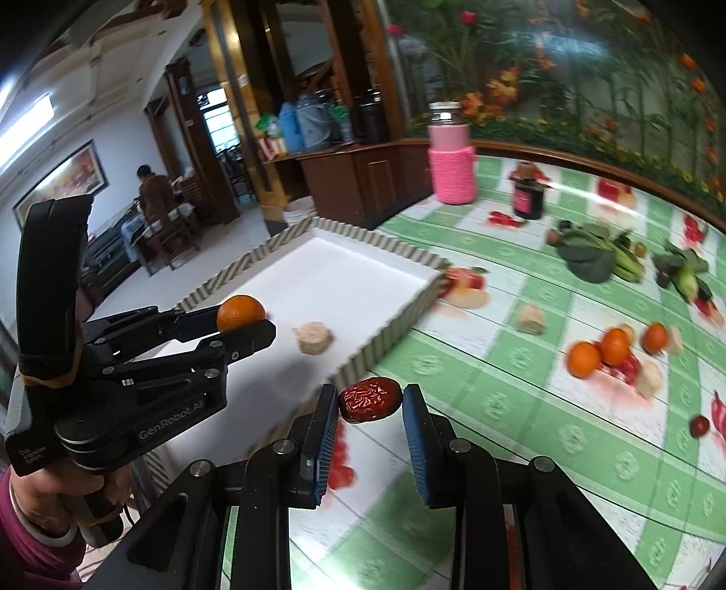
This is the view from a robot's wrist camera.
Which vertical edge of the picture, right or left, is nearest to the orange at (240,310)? left
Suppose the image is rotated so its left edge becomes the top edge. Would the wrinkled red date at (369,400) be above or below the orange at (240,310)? below
